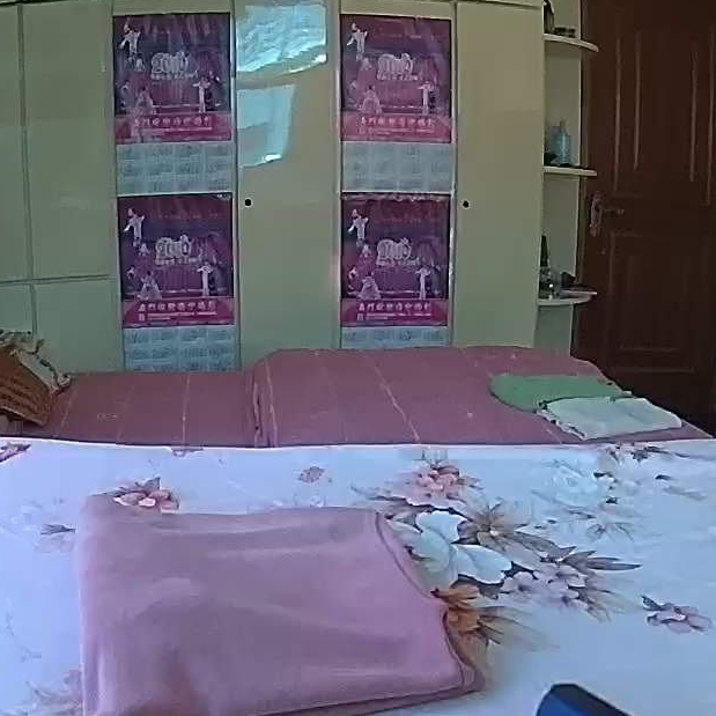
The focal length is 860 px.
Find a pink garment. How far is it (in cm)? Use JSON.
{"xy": [260, 626], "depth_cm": 51.0}
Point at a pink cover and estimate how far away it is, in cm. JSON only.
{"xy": [376, 393], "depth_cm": 199.4}
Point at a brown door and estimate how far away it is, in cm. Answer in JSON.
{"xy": [657, 187], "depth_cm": 313.6}
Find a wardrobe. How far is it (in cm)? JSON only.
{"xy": [282, 46], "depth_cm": 251.6}
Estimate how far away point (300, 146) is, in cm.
264.7
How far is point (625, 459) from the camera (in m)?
0.86
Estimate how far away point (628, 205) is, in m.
3.16
